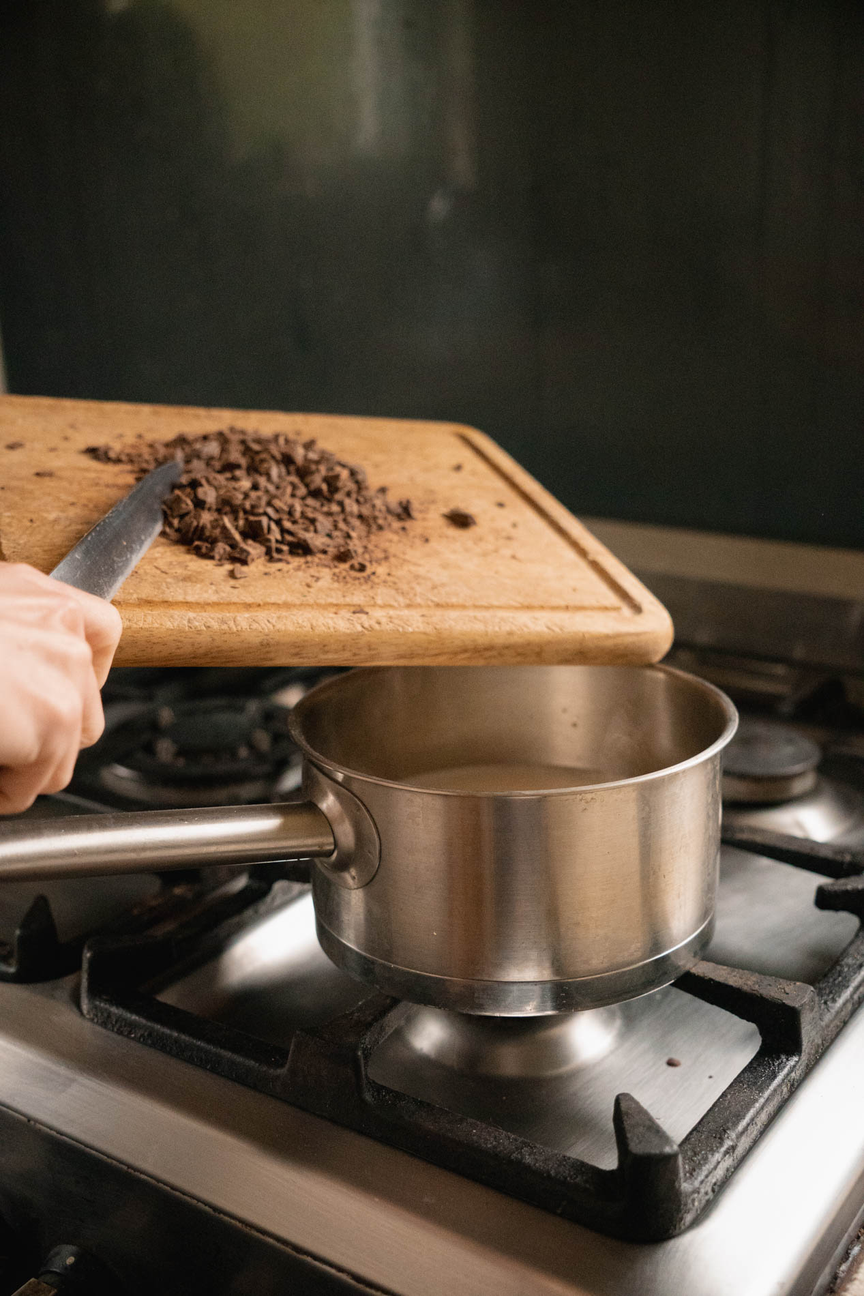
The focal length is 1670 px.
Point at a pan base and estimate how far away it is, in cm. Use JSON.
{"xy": [518, 989], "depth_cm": 62.3}
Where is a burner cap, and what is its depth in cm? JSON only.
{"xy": [768, 762], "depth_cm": 88.1}
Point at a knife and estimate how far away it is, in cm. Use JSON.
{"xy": [119, 535], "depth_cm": 70.2}
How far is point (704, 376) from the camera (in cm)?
102.4
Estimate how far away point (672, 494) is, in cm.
106.2
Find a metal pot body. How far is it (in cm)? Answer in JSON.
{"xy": [515, 849], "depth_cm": 60.3}
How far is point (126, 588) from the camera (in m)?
0.68
